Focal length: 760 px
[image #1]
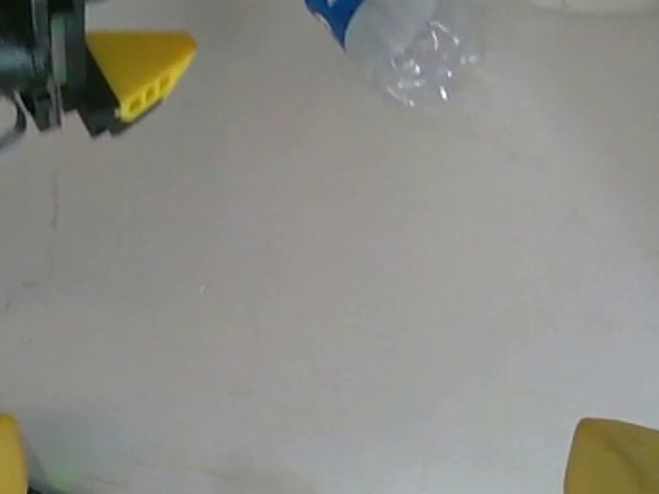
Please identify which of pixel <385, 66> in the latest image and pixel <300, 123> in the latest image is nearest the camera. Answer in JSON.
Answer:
{"estimate": "pixel <385, 66> in the latest image"}
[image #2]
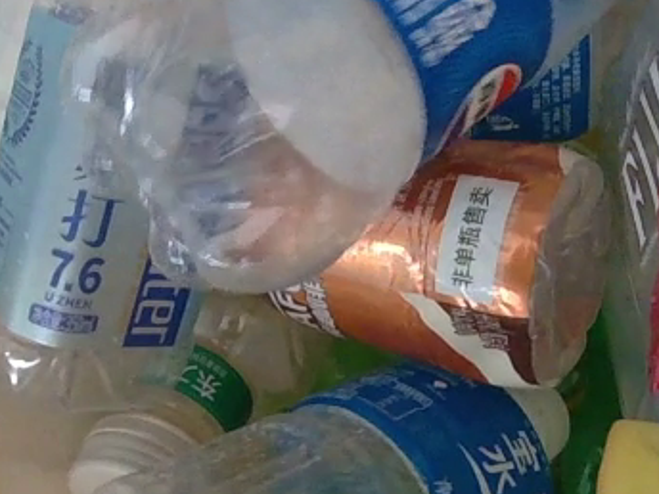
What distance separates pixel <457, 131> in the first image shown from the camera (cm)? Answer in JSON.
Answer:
{"estimate_cm": 39}
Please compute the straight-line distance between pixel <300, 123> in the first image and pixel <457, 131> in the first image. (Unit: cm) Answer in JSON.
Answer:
{"estimate_cm": 10}
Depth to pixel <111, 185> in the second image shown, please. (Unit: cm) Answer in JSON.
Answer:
{"estimate_cm": 17}
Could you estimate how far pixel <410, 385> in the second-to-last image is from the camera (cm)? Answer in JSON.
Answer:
{"estimate_cm": 40}
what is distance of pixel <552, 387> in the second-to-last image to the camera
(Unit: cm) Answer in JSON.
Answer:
{"estimate_cm": 36}
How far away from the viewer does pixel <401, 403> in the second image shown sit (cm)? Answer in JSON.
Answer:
{"estimate_cm": 18}
